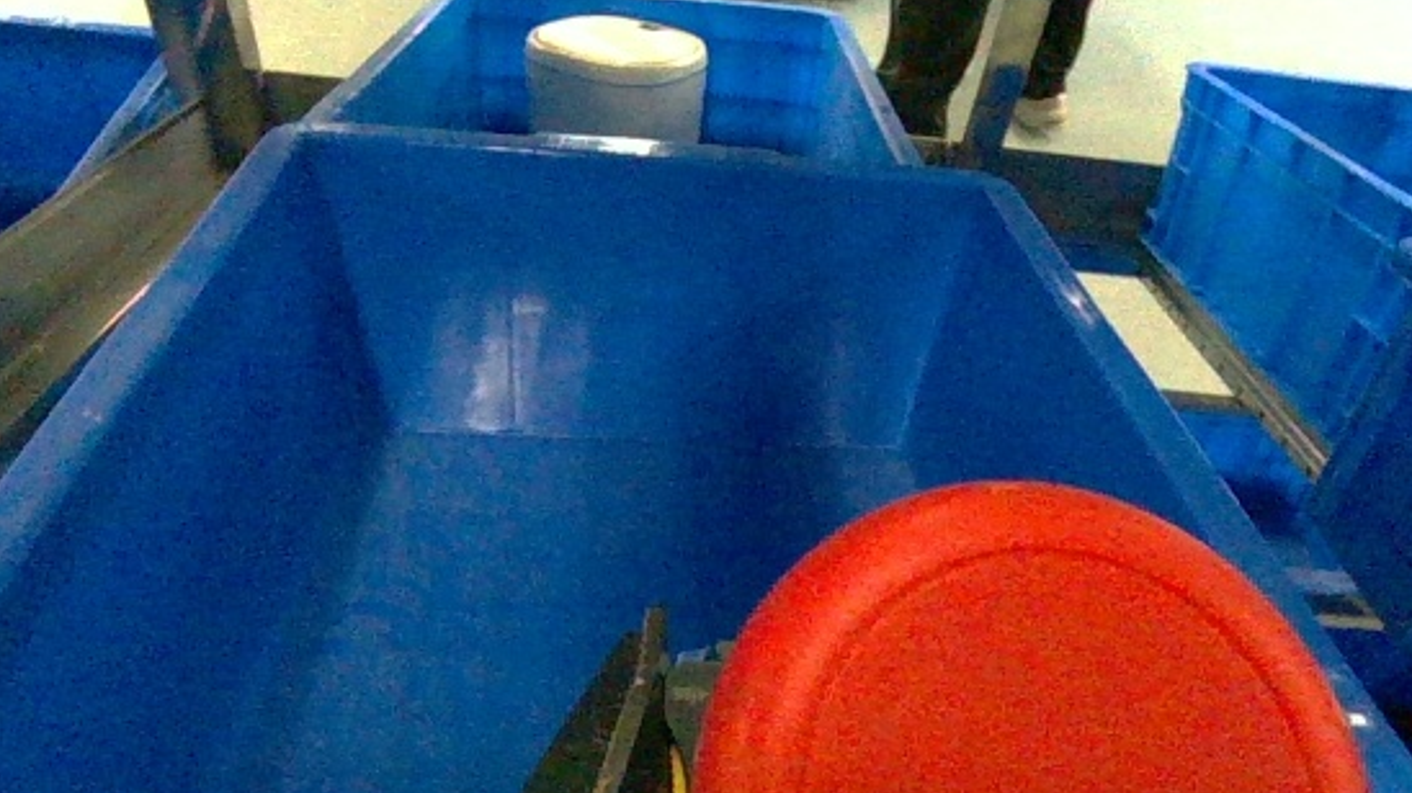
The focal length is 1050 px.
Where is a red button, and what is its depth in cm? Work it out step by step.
Pixel: (1037, 765)
Edges: (696, 758), (1361, 758)
Span in the image = 1361 - 696 = 665 px
True span: about 4.0 cm
Depth = focal length * true span / span in the image = 1050 * 4.0 / 665 = 6.3 cm
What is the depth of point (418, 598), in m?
0.49
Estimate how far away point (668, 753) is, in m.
0.08
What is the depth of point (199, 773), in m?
0.37
